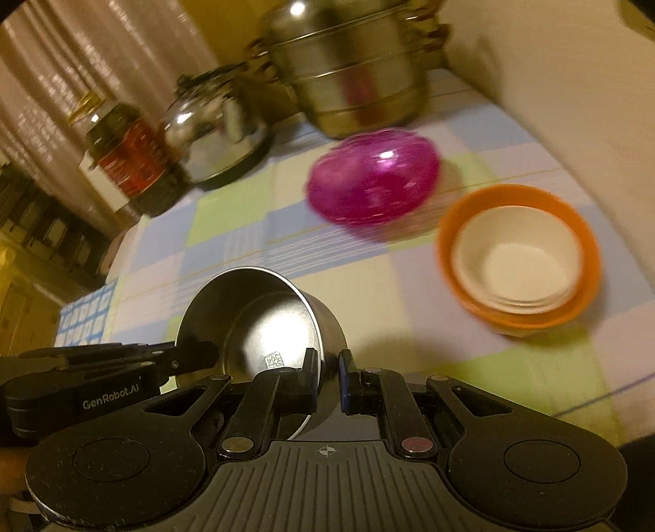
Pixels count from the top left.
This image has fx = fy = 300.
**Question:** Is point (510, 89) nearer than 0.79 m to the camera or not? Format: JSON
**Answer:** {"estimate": true}

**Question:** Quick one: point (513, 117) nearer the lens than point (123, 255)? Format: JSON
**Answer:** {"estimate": true}

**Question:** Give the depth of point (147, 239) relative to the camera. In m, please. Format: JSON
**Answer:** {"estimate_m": 0.610}

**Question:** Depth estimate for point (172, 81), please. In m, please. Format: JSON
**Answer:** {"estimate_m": 1.170}

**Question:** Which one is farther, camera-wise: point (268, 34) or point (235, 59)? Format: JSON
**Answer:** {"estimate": "point (235, 59)"}

